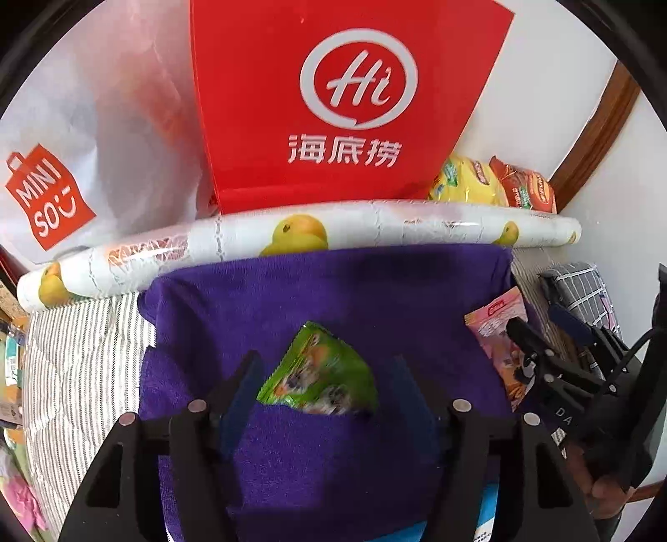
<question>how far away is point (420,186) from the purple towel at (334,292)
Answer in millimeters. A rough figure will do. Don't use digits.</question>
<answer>one hundred forty-five millimetres</answer>
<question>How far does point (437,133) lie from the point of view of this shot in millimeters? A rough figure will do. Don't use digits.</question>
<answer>one hundred seventy-nine millimetres</answer>
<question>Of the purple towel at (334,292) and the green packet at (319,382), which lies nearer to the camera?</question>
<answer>the green packet</answer>
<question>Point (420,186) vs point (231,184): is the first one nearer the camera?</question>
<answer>nope</answer>
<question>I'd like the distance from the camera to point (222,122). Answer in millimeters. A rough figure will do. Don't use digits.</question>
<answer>one hundred forty-three millimetres</answer>
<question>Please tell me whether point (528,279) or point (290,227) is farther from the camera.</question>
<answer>point (528,279)</answer>
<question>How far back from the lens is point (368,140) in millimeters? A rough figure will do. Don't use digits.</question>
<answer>one hundred eighty-one millimetres</answer>
